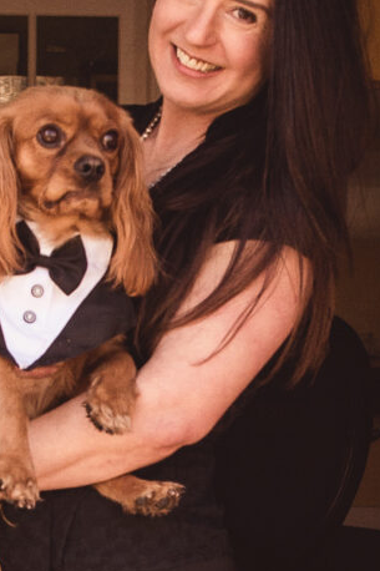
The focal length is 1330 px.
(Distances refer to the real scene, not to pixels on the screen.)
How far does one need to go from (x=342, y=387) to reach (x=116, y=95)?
2.91 meters

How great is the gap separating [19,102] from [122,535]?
50 centimetres

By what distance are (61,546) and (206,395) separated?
0.70 feet

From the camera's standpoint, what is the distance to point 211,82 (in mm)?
1443

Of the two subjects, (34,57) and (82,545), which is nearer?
(82,545)

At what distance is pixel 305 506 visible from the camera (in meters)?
3.05

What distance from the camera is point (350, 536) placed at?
144 inches

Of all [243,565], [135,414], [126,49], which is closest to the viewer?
[135,414]

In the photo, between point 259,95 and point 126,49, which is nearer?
point 259,95

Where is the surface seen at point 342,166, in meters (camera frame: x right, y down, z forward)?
(0.16, -0.12, 1.39)

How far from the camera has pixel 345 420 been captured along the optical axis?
10.0ft

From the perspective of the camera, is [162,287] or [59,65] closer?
[162,287]

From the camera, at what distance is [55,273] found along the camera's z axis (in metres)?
1.38

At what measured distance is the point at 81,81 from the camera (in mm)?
5606

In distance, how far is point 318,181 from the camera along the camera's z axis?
1358 millimetres

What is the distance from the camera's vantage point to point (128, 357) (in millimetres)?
1436

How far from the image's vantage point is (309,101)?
136 cm

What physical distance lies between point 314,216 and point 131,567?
1.31 ft

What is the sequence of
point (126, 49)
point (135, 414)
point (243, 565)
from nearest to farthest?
point (135, 414) → point (243, 565) → point (126, 49)

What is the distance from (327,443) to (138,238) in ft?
5.68

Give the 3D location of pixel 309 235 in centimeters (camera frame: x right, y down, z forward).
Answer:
(12, -5, 135)

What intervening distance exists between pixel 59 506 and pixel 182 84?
0.48 meters

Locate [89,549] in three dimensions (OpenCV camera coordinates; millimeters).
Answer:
(-102, 266, 1340)
